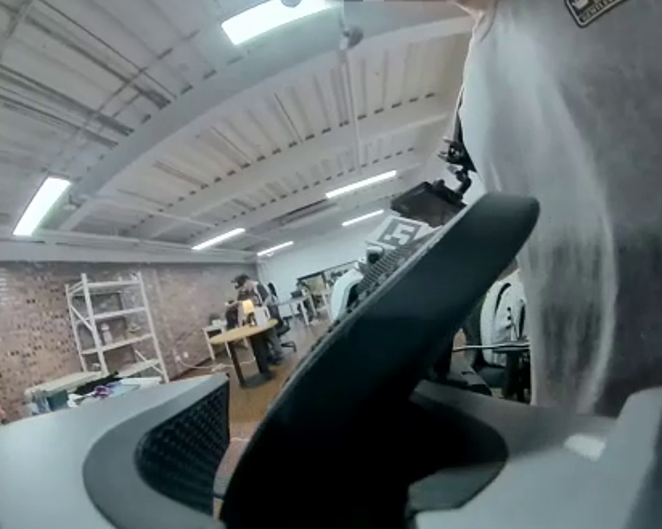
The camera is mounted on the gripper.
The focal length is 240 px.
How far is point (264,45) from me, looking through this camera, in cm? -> 148.3 centimetres.
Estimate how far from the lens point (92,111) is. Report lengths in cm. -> 123.9 centimetres.
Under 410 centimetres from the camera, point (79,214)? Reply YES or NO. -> YES.
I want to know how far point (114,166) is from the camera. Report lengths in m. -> 1.760 metres.
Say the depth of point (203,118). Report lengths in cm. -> 167.4 centimetres.
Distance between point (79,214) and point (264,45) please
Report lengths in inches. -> 108.5 inches.
